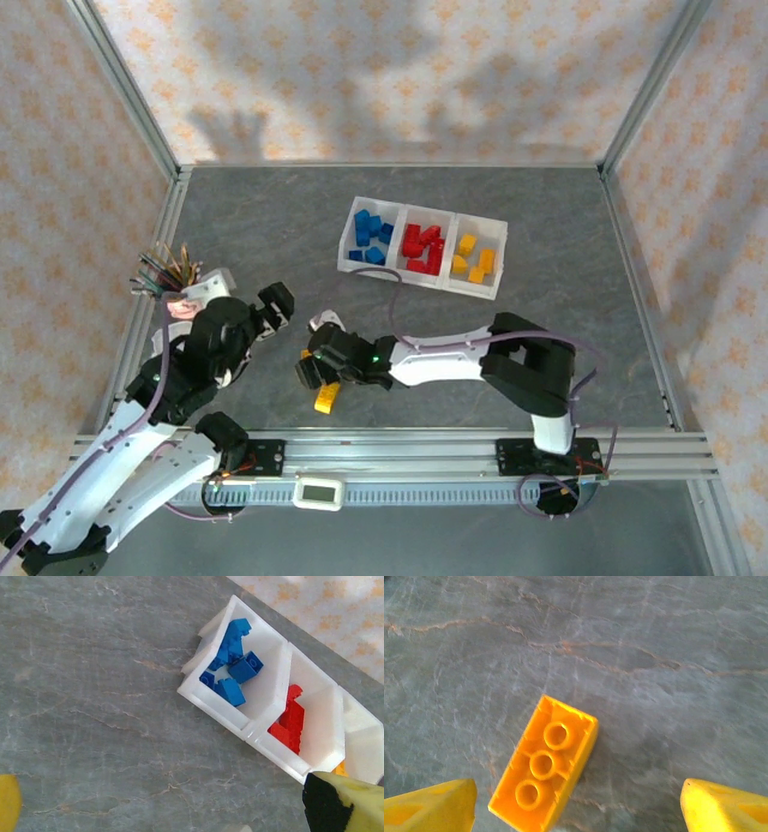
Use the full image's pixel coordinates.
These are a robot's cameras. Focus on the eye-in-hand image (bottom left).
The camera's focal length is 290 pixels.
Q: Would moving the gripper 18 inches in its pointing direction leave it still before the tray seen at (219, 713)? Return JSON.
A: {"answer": false}
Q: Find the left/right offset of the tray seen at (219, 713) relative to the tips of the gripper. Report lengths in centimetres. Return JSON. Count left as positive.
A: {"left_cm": -7.8}
